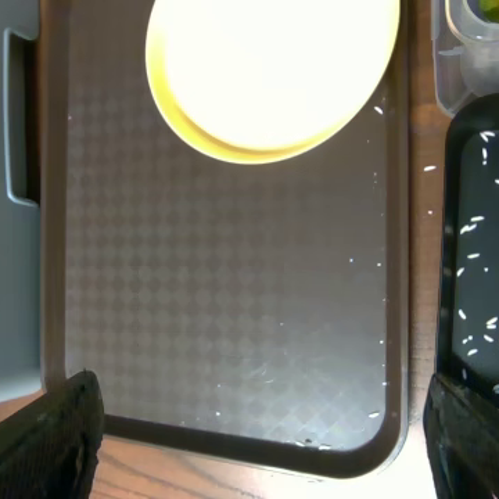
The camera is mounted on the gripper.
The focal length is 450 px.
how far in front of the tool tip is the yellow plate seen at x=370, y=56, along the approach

0.244 m

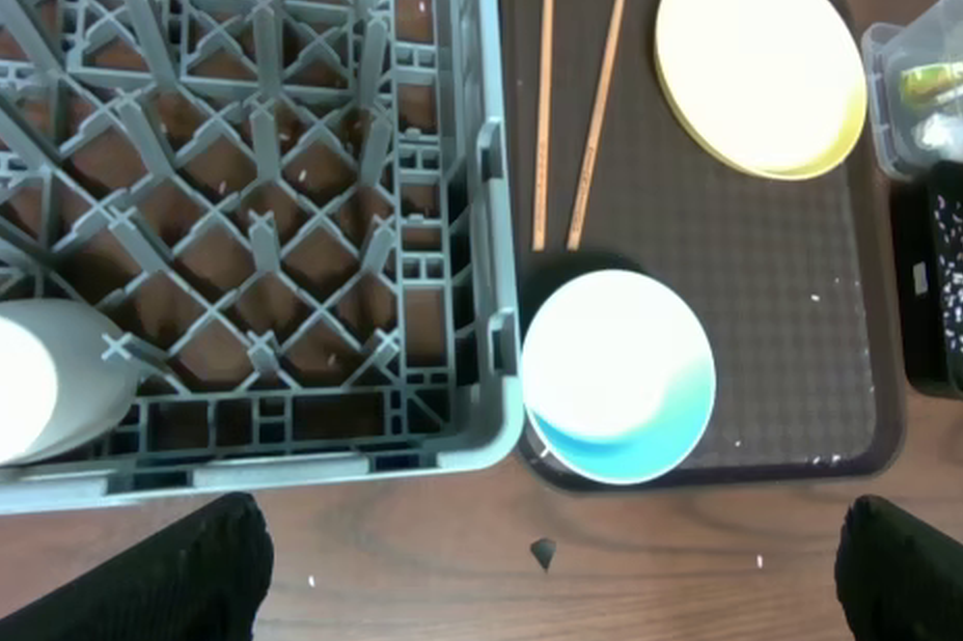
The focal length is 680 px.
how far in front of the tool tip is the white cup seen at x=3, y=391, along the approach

0.129 m

